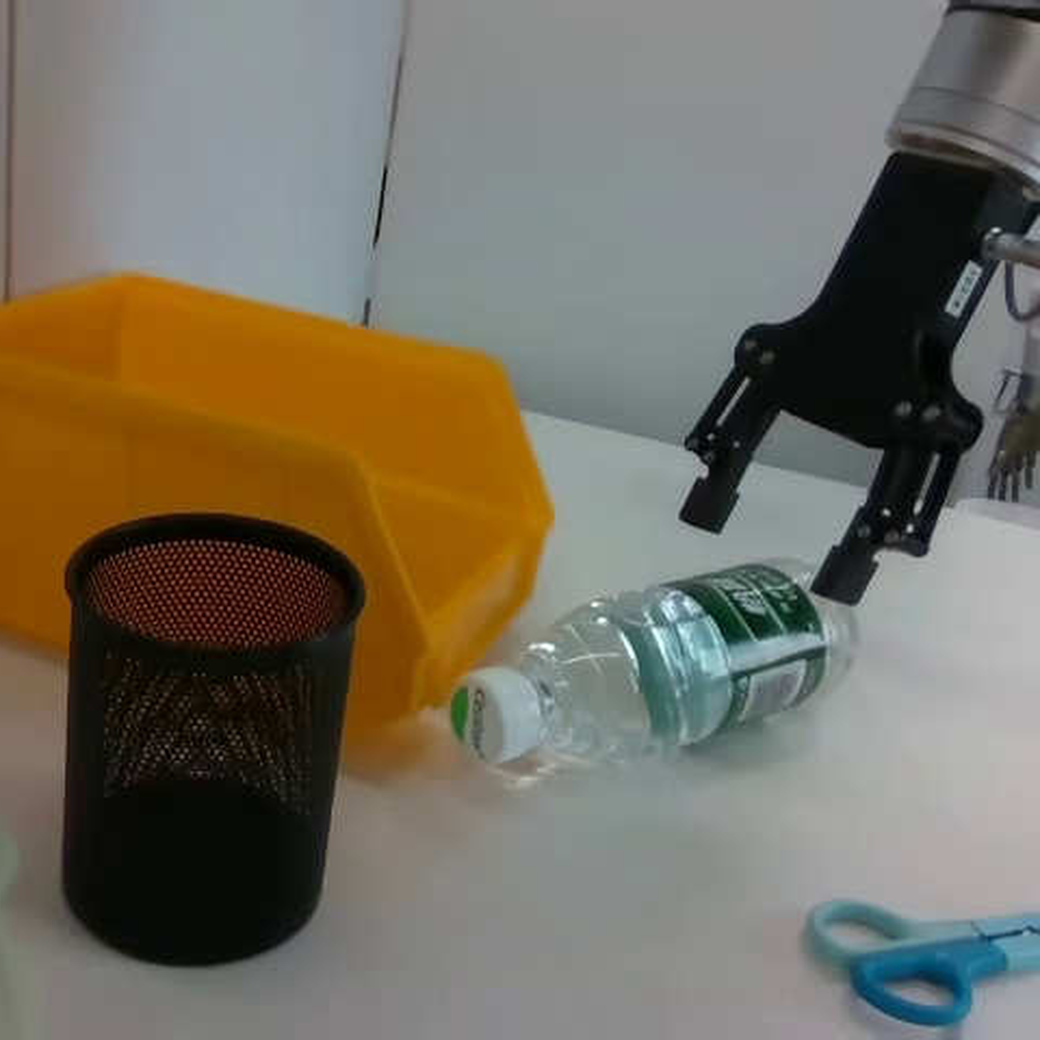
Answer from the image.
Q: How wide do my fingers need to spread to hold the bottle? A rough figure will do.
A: 57 millimeters.
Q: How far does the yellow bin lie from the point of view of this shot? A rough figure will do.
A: 449 millimeters.
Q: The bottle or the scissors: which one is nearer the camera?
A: The scissors.
